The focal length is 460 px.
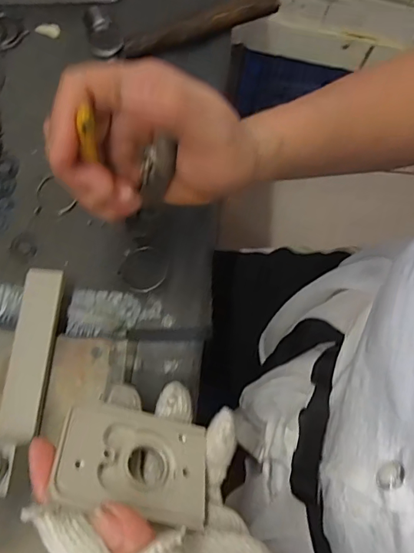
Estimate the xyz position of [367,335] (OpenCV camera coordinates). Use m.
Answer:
(0.083, 0.030, 0.252)

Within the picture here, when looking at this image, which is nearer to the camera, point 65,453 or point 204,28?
point 65,453

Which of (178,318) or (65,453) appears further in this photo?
(178,318)

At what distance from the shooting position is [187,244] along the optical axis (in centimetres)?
33.5

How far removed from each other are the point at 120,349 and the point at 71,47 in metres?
0.27

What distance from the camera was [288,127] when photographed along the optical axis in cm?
26.4

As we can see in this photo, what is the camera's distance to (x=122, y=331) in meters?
0.32

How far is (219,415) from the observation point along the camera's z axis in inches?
10.47

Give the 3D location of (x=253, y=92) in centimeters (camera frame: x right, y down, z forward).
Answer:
(10.8, -43.5, 105.6)

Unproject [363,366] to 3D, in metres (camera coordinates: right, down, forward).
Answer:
(0.079, 0.045, 0.247)

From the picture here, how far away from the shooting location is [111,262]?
332 mm

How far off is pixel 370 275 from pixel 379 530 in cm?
21.7

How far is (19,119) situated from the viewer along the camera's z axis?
0.36 metres

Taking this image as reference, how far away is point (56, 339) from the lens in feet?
0.97

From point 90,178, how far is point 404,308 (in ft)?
0.54

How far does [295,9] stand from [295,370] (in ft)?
2.39

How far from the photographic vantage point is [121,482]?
23.4 cm

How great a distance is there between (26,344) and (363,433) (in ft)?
0.66

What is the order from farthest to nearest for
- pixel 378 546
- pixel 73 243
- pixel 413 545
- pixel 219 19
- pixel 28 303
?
1. pixel 219 19
2. pixel 73 243
3. pixel 28 303
4. pixel 378 546
5. pixel 413 545

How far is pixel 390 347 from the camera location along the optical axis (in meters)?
0.23

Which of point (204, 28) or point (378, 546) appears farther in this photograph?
point (204, 28)

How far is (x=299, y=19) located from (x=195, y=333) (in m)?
0.76

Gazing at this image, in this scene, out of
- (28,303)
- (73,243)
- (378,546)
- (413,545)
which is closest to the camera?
(413,545)
